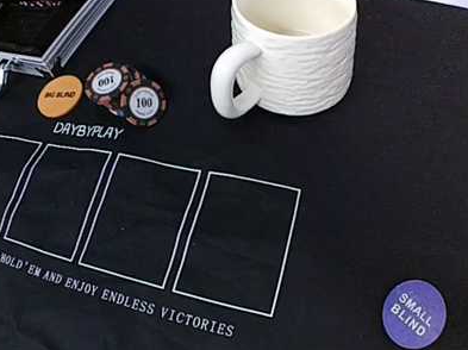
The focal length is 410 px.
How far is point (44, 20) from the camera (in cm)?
42.4
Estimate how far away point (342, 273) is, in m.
0.260
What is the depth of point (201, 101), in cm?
33.7
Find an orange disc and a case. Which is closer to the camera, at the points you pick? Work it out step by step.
Orange disc: pixel (58, 97), depth ≈ 36.7 cm
Case: pixel (4, 27), depth ≈ 43.6 cm
Comparison: 36.7 < 43.6
Answer: orange disc
